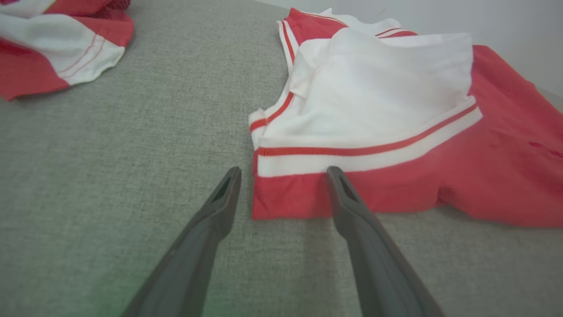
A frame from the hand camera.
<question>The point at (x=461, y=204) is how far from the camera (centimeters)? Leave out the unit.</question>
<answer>12.6</answer>
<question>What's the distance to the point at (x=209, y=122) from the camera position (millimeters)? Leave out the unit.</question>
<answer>127</answer>
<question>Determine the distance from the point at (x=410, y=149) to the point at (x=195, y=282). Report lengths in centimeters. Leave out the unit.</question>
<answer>13.2</answer>
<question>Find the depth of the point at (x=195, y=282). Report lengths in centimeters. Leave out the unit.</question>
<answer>6.3</answer>
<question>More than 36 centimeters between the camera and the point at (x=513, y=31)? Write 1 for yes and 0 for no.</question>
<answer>1</answer>
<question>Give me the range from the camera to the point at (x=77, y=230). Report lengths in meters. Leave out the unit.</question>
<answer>0.086</answer>
